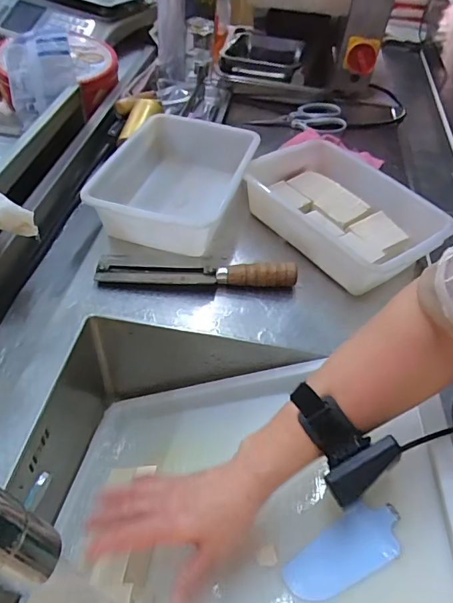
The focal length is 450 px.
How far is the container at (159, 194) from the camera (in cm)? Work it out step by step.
Edges: (199, 119), (137, 244)
True span ≈ 21.7 cm
Apparent span = √((199 − 137)² + (244 − 119)²) = 140 px
Depth = focal length × true span ÷ apparent span = 450 × 21.7 ÷ 140 = 69.8 cm
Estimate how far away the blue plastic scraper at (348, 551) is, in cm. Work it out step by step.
Edges: (289, 590), (397, 513)
True span ≈ 11.8 cm
Apparent span = √((397 − 289)² + (590 − 513)²) = 133 px
Depth = focal length × true span ÷ apparent span = 450 × 11.8 ÷ 133 = 39.9 cm
